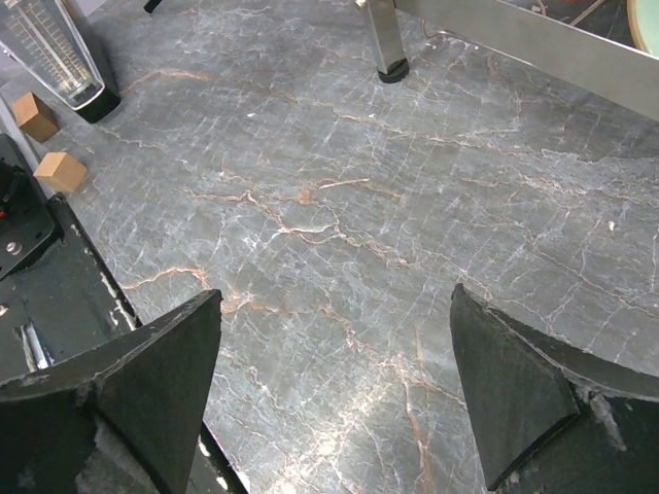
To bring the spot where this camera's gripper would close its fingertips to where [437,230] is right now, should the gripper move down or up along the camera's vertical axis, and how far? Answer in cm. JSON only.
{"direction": "up", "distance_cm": 2.7}

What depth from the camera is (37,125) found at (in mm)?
443

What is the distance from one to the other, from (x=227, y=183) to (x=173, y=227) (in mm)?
51

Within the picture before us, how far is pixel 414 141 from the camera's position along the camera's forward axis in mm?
292

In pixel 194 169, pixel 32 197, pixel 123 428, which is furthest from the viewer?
pixel 32 197

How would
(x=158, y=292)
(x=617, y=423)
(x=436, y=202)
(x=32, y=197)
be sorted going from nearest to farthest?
(x=617, y=423) < (x=436, y=202) < (x=158, y=292) < (x=32, y=197)

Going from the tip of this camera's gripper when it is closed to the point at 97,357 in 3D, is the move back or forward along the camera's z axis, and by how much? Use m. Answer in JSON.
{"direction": "back", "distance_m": 0.059}

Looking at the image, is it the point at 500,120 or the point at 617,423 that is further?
the point at 500,120

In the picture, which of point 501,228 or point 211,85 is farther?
point 211,85

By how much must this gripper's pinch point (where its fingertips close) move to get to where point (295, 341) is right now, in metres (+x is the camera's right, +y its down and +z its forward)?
(-0.021, 0.036, 0.103)

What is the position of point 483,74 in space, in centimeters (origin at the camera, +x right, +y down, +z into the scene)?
(10.5, -11.7, 29.9)

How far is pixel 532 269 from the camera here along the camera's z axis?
0.23 m

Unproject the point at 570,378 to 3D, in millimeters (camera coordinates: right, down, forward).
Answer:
(41, 22, 75)

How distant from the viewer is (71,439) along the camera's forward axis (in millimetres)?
66

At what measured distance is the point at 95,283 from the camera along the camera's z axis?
328mm

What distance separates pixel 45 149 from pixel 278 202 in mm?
291

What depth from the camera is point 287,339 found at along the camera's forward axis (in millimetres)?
254

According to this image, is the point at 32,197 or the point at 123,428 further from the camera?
the point at 32,197

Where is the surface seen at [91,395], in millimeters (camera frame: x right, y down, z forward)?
(-38, 24, 71)

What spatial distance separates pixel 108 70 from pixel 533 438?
20.25 inches

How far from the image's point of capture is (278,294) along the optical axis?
27.1 centimetres

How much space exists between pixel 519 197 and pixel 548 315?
7.0 cm

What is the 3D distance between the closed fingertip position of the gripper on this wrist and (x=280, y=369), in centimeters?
11.3

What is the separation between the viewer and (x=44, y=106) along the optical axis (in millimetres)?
468

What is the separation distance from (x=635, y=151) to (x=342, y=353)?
0.635 ft

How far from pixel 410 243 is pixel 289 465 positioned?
0.441ft

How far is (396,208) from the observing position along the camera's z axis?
0.891 feet
